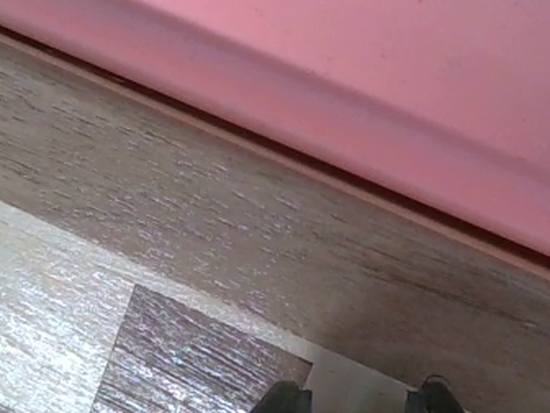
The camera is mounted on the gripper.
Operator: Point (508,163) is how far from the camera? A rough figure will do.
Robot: 107mm.
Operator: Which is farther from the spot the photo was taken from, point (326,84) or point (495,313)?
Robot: Point (326,84).
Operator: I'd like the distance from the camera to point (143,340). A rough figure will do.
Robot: 106mm.
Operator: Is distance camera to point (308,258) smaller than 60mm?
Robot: No.
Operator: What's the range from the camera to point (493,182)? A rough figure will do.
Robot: 105mm.
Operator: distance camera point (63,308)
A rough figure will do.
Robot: 108mm.
